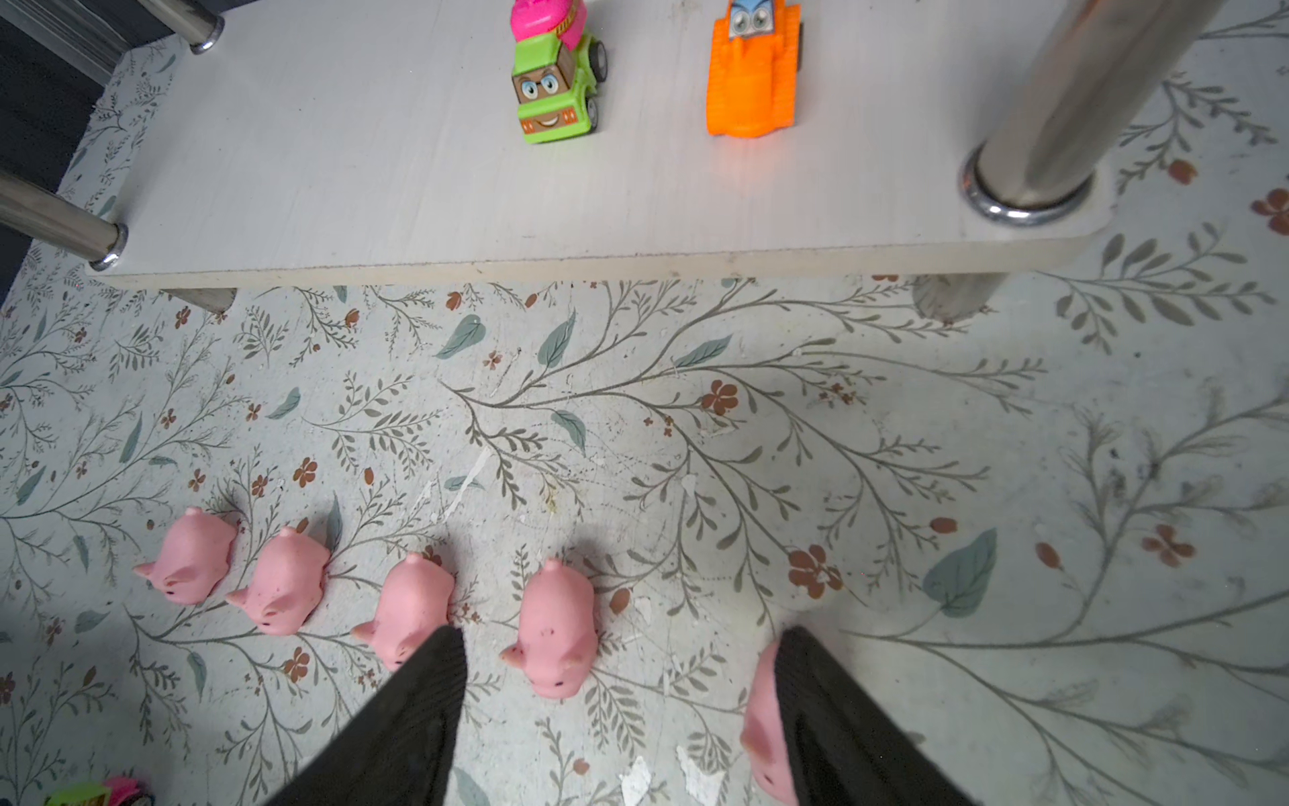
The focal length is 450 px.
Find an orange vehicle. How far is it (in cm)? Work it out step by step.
Pixel: (758, 31)
Opposite edges: (710, 64), (798, 71)
Apparent span = sqrt((798 - 710)^2 + (71 - 64)^2) = 88 px
True span ≈ 2.8 cm
Distance = focal length * true span / apparent span = 450 * 2.8 / 88 = 14.3 cm
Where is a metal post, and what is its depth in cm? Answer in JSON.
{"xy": [101, 247], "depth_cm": 26.8}
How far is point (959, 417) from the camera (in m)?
0.175
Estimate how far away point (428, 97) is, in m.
0.223
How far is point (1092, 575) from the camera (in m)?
0.151
